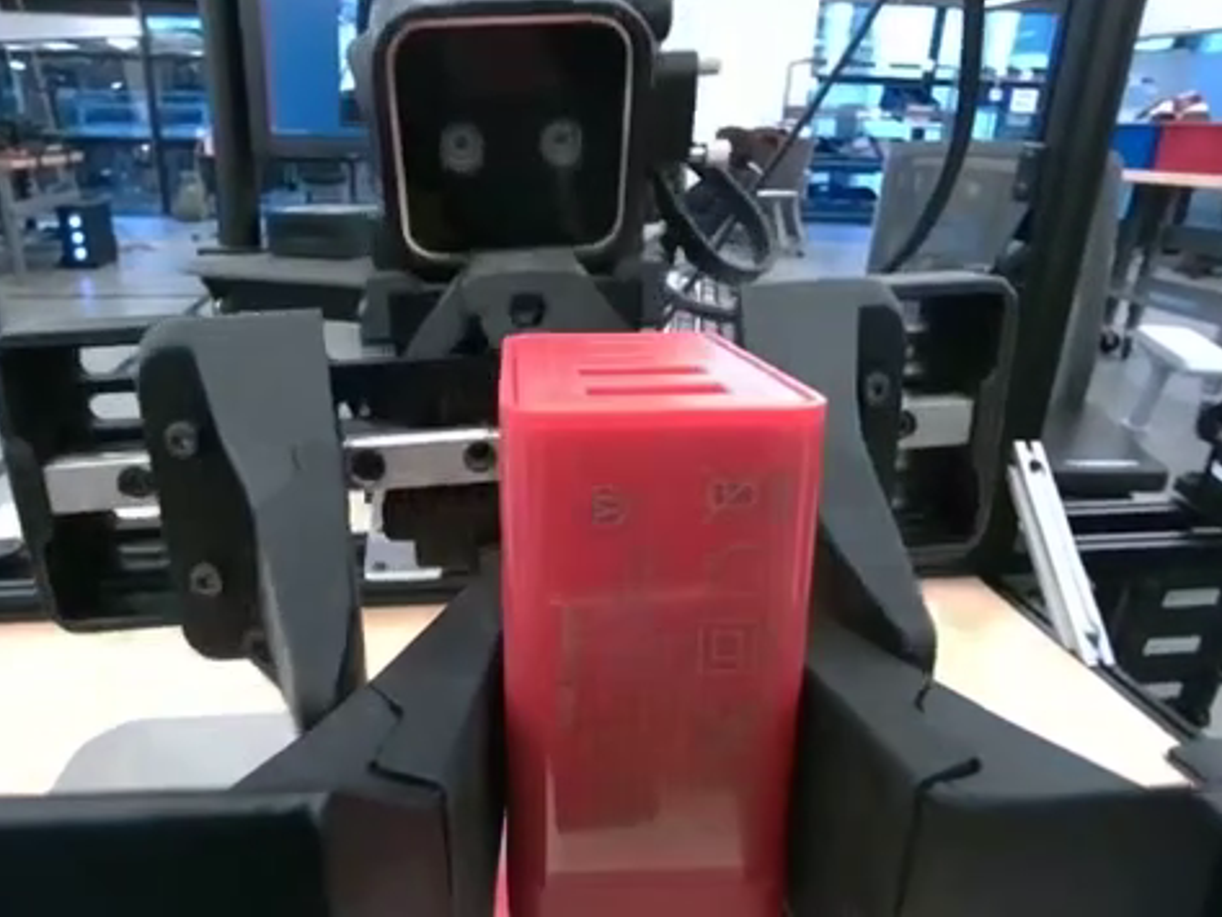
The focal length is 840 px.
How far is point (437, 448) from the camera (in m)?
0.148
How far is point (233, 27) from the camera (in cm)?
86.3
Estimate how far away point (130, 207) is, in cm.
497.6
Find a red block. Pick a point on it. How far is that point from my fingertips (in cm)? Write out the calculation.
Where the fingertips would meet: at (614, 607), depth ≈ 11.0 cm
Red block: at (660, 631), depth ≈ 6.9 cm
Forward = object depth - fingertip depth = 6.9 - 11.0 = -4.1 cm
Right of the fingertips ≈ 0.0 cm
Down from the fingertips ≈ -0.5 cm
Straight-line distance = √(forward² + right² + down²) = √((-4.1)² + 0.0² + (-0.5)²) = 4.1 cm
